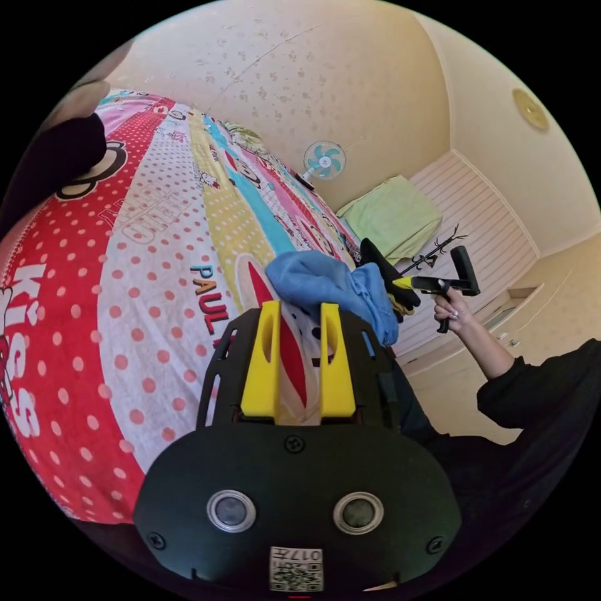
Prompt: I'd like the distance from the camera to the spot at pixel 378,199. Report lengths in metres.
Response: Around 1.873 m.

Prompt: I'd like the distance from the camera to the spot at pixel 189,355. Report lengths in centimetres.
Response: Around 10.0 cm.

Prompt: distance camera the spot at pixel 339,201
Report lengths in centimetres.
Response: Around 196.2 cm.

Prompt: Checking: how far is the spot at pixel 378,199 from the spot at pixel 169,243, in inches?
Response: Around 95.7 in.

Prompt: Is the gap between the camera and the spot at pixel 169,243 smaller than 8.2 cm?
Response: No.

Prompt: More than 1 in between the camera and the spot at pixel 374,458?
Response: Yes.

